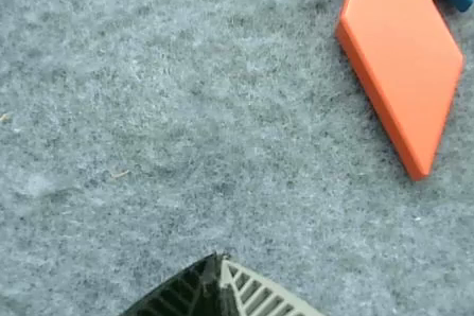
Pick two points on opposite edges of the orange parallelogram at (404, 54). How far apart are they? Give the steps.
Real size ≈ 2.6 cm
Endpoints: (360, 78), (449, 31)
Size in pixels = √((449 − 360)² + (78 − 31)²) = 101 px
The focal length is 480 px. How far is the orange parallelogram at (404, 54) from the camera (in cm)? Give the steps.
Depth = focal length × real size ÷ size in pixels = 480 × 2.6 ÷ 101 = 12.4 cm
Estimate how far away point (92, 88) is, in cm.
14.1
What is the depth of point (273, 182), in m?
0.134
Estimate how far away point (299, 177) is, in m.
0.134
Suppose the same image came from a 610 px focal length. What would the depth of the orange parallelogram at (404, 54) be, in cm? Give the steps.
Depth = focal length × real size ÷ size in pixels = 610 × 2.6 ÷ 101 = 15.7 cm
